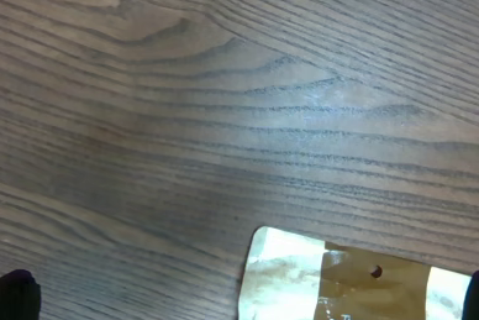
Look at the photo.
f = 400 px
Q1. remaining gripper advance to the packet near 331,293 in centimeters?
A1. approx. 11 cm

Q2. In the left-right direction, how far is the packet near 331,293 from the fingers in centimeters?
A2. right 5 cm

